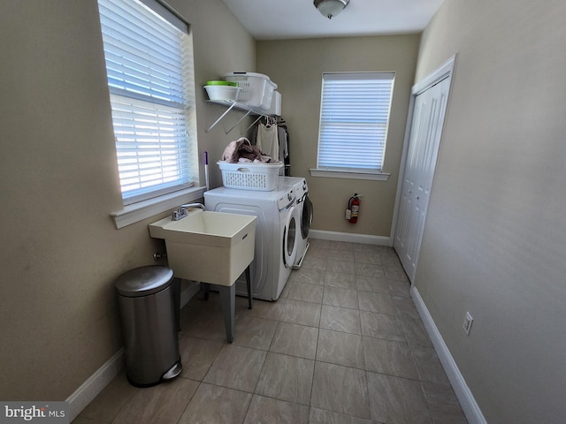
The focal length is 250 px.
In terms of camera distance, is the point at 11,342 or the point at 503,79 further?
the point at 503,79

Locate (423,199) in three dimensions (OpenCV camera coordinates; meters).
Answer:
(1.31, -0.12, 2.37)

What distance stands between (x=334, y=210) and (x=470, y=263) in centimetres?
218

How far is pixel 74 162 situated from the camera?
1.14 m

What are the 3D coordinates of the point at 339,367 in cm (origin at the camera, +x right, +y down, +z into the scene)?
(35, 97, 158)

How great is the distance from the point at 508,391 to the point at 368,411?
2.07ft

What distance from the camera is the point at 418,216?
8.09 feet

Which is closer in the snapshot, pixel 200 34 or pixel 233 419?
pixel 233 419

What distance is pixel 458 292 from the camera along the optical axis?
60.9 inches

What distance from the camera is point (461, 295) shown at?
1516 mm

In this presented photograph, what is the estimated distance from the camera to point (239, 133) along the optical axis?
2982 millimetres

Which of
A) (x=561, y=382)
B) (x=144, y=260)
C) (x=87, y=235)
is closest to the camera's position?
(x=561, y=382)

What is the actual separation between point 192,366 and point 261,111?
246cm

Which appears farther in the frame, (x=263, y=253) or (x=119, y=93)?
(x=263, y=253)

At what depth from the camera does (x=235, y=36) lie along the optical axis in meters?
2.63

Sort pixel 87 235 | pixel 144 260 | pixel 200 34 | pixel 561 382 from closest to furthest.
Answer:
1. pixel 561 382
2. pixel 87 235
3. pixel 144 260
4. pixel 200 34

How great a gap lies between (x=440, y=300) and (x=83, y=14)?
259 centimetres

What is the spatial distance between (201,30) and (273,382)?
2.56m

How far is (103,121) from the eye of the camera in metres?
1.27

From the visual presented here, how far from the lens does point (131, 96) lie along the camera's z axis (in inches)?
59.0

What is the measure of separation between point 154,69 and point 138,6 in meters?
0.33

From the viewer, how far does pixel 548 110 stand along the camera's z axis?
100 cm

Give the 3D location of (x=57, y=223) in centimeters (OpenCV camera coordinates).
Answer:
(-98, 5, 109)
